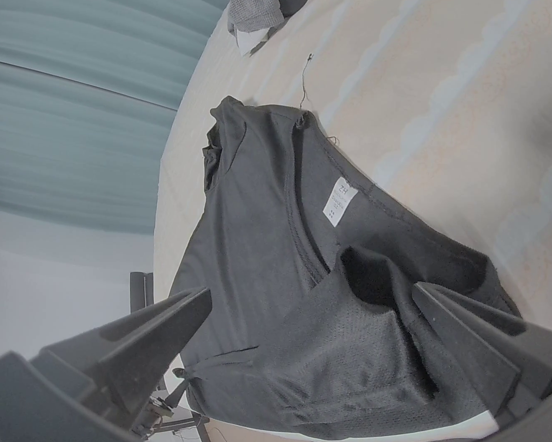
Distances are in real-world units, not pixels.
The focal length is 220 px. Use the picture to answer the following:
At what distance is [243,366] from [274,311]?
9.9cm

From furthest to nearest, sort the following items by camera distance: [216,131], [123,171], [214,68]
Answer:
[123,171], [214,68], [216,131]

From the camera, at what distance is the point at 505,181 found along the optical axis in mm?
65

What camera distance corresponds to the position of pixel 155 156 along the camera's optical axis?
1.691 m

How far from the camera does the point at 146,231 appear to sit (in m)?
2.445

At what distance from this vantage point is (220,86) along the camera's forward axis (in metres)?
0.442

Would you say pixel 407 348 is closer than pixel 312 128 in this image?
Yes

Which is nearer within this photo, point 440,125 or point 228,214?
point 440,125

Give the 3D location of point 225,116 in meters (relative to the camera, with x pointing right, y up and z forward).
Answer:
(-0.080, 0.154, 0.303)

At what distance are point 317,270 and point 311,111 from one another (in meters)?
0.139

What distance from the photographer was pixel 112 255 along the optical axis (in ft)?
6.998

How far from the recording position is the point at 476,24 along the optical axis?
0.197 feet

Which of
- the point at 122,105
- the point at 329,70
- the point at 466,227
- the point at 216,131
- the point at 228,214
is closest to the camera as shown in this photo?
the point at 466,227

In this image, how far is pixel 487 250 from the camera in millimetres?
74

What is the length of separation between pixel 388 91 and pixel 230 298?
11.02 inches

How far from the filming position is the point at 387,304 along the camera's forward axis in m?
0.108

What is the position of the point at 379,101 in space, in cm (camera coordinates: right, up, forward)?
(7.1, 8.1, 12.4)

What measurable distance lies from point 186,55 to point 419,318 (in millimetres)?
1663

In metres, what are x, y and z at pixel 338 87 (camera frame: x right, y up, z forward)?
(0.051, 0.112, 0.156)

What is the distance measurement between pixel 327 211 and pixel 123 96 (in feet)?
5.710

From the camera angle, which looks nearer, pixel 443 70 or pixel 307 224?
pixel 443 70

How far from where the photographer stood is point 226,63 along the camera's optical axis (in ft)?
1.458

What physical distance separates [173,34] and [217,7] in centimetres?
32.5
